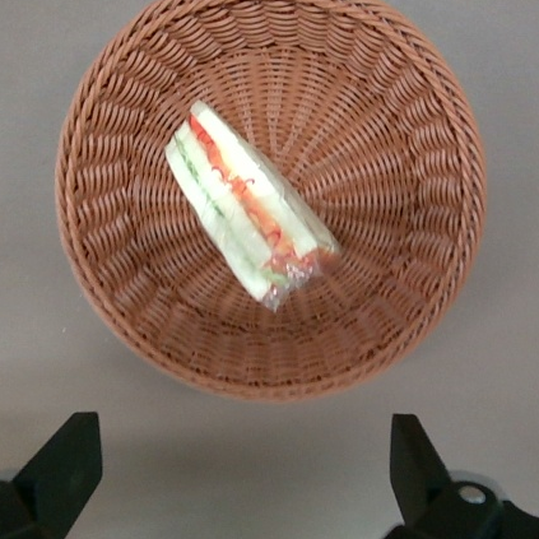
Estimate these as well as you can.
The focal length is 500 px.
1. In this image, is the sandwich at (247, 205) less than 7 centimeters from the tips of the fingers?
nope
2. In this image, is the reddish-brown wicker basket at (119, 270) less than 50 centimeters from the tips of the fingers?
yep
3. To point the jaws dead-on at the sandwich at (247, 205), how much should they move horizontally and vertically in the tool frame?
1.0 centimeters to the left / 6.4 centimeters up
